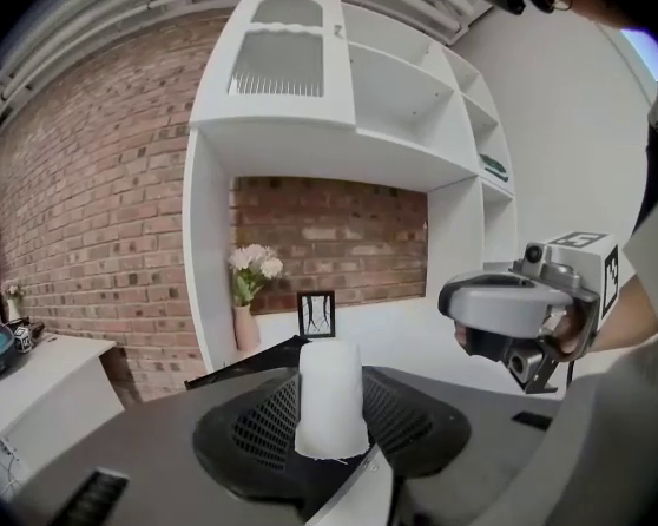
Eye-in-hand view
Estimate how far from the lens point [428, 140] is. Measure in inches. 23 in.
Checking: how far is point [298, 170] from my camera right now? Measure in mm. 499 mm.
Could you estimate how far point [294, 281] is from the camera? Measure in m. 0.63 m.
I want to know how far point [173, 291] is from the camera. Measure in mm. 514 mm.
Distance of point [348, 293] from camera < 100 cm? Yes.
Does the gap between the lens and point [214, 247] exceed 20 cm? Yes.
